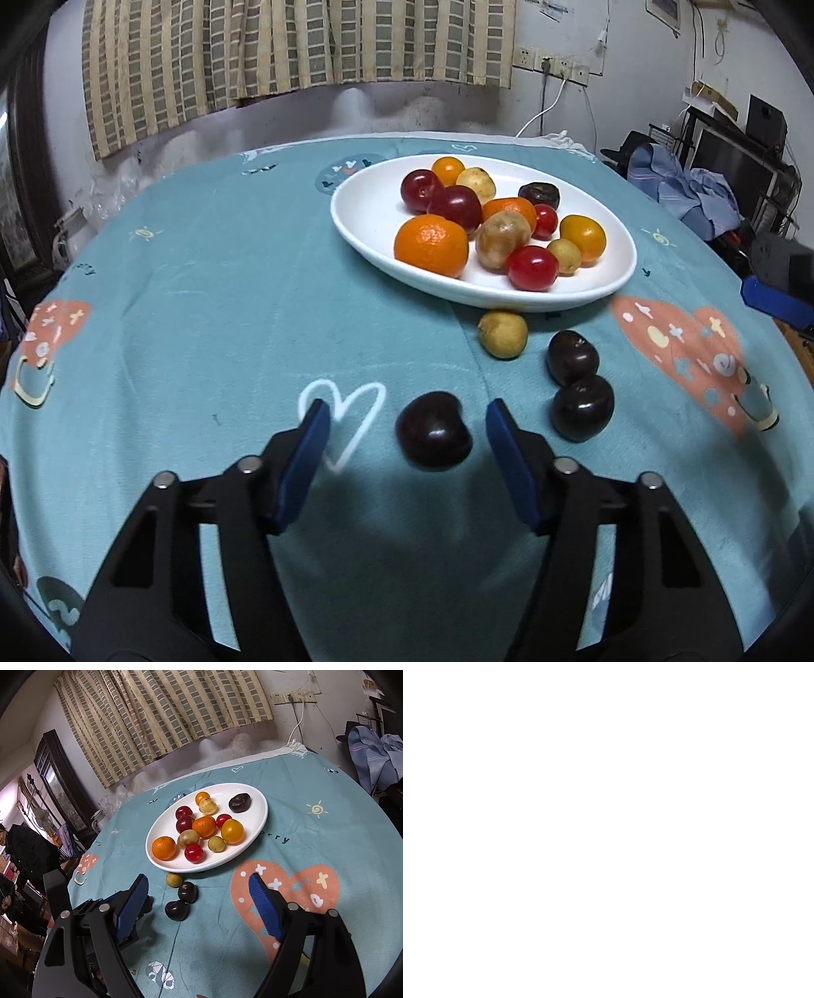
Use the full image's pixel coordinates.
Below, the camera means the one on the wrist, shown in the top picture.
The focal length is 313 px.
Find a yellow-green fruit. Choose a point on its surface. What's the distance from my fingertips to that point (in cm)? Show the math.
Where the fingertips would meet: at (405, 404), depth ≈ 13.1 cm
Yellow-green fruit: at (503, 333), depth ≈ 15.5 cm
Ahead = object depth - fingertip depth = 15.5 - 13.1 = 2.4 cm
Right of the fingertips ≈ 5.0 cm
Down from the fingertips ≈ -2.9 cm
Total distance = √(ahead² + right² + down²) = √(2.4² + 5.0² + (-2.9)²) = 6.3 cm
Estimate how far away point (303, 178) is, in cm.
33.9
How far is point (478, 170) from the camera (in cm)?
26.3
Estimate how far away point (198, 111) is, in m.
0.597
